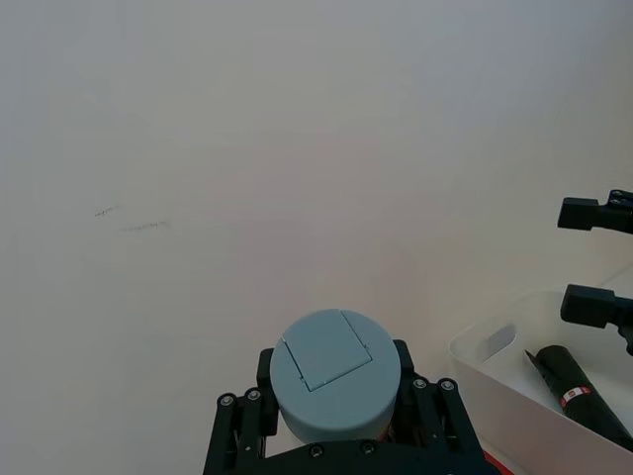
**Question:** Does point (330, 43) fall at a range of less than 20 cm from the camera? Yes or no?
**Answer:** no

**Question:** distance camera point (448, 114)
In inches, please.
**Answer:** 19.3 in

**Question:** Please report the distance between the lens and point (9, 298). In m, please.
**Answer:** 0.313 m

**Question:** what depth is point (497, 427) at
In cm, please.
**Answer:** 42.1 cm

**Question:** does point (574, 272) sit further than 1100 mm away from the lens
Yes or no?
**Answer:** no

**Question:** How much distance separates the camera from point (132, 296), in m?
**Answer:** 0.356 m

